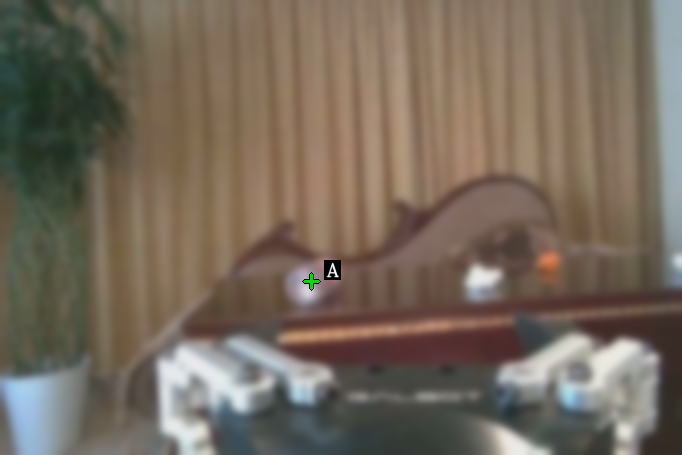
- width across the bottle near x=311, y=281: 7 cm
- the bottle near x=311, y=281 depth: 85 cm
